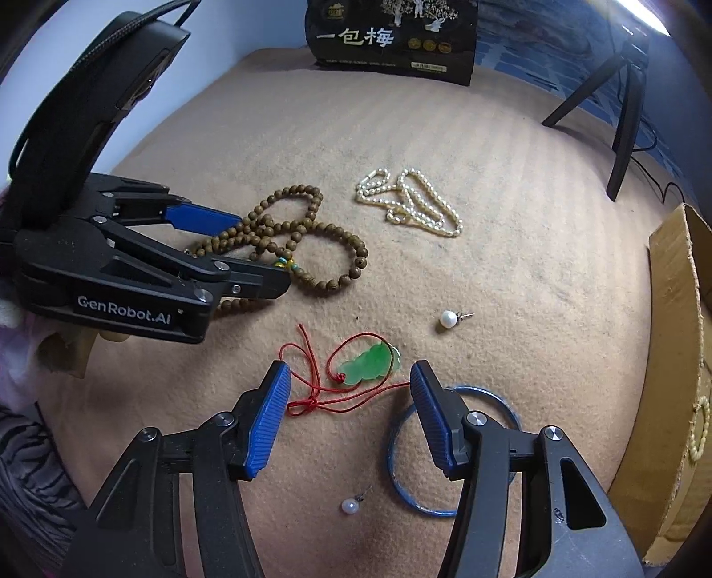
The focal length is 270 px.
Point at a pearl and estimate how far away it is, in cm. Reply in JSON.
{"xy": [448, 319], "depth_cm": 13.4}
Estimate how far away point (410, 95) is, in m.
0.246
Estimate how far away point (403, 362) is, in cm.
13.2
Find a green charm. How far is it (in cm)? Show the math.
Pixel: (372, 364)
Endpoints: (345, 377), (398, 351)
Apparent size = √((398 − 345)² + (377 − 351)²) = 59 px
Physical size ≈ 2.9 cm
Distance from the camera = focal length × physical size ÷ apparent size = 270 × 2.9 ÷ 59 = 13.3 cm
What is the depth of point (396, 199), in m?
0.178
